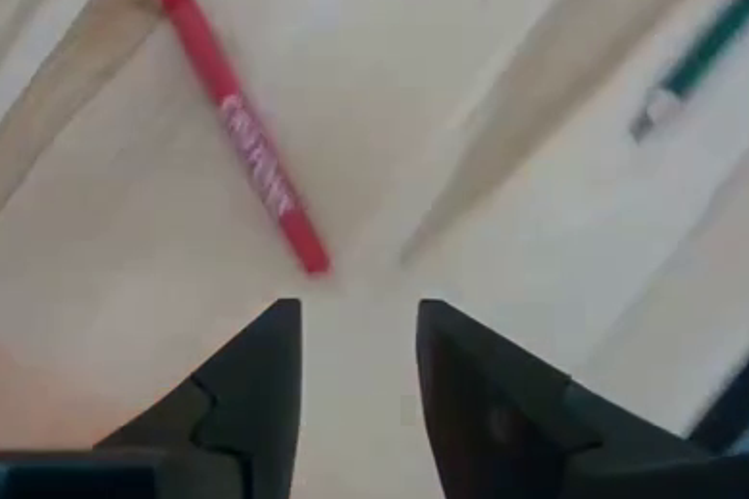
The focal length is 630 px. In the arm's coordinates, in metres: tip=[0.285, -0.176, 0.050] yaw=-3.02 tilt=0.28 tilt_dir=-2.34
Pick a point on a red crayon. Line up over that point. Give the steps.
Red crayon: pixel (237, 139)
Spot straight below the gripper: (299, 252)
Error right in the image: about -0.016 m
Error up in the image: about 0.031 m
Image right, in the arm's axes = (cos(yaw), sin(yaw)) = (cos(-3.02), sin(-3.02)) = (-0.993, -0.121)
Image up, in the arm's axes = (-sin(yaw), cos(yaw)) = (0.121, -0.993)
Move = error right * image right + error up * image up = -0.016 * (-0.993, -0.121) + 0.031 * (0.121, -0.993) = (0.020, -0.029) m
Target = tip + move = (0.285, -0.176) + (0.020, -0.029) = (0.305, -0.205) m
Length of the move = sqrt(0.020^2 + (-0.029)^2) = 0.035 m
Lined up before moving (within 0.02 m)? 0.035 >= 0.02, so no
